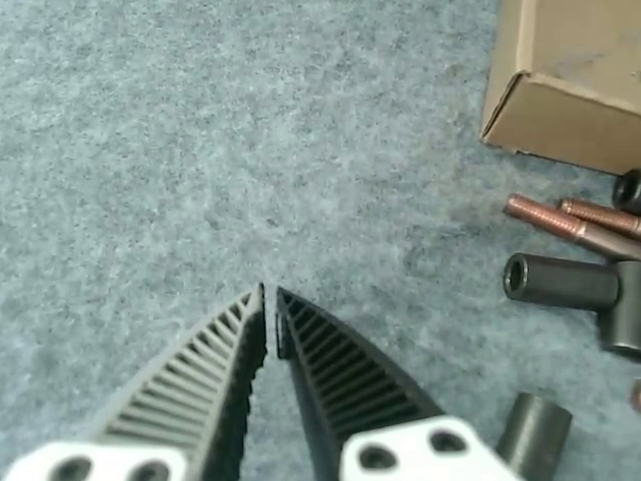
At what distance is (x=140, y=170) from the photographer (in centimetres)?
18.4

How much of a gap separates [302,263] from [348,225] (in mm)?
23

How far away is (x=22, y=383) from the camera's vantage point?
0.158 m

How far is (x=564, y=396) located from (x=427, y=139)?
0.104 metres

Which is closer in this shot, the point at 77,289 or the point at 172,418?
the point at 172,418

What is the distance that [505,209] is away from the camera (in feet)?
0.568

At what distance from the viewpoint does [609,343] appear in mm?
154

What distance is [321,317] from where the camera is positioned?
116mm

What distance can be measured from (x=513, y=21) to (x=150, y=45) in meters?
0.151

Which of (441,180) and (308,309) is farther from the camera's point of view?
(441,180)

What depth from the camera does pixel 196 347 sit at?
101 mm

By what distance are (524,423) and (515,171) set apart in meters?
0.092

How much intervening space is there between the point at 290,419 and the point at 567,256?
0.114m

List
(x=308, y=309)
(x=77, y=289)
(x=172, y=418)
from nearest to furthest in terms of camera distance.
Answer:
(x=172, y=418)
(x=308, y=309)
(x=77, y=289)

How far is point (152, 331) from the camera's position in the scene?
0.163 metres

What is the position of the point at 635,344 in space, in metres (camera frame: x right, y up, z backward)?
(0.102, -0.034, -0.149)

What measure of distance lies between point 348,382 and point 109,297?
11.1 centimetres

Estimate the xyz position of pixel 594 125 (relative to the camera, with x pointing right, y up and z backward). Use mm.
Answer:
(96, 40, -164)

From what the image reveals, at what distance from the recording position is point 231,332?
0.353 feet

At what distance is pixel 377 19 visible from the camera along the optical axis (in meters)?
0.203

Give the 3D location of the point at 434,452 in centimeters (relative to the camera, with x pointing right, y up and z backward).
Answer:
(1.8, -3.4, -7.4)

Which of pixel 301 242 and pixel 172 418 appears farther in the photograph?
pixel 301 242

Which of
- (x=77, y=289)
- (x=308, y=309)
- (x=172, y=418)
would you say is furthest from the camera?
(x=77, y=289)
